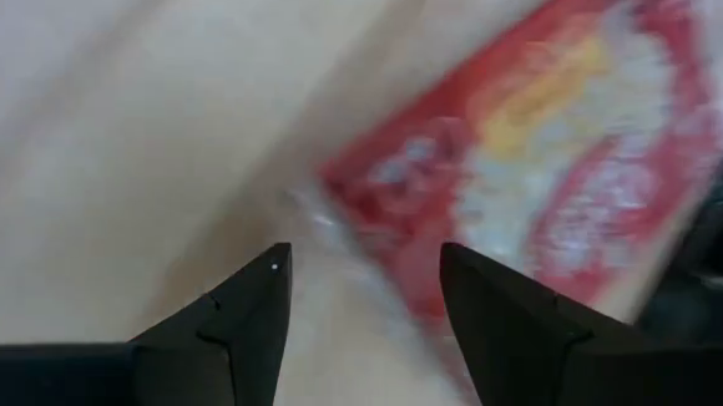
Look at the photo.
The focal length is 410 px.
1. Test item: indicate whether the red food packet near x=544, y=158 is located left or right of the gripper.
Confirmed: right.
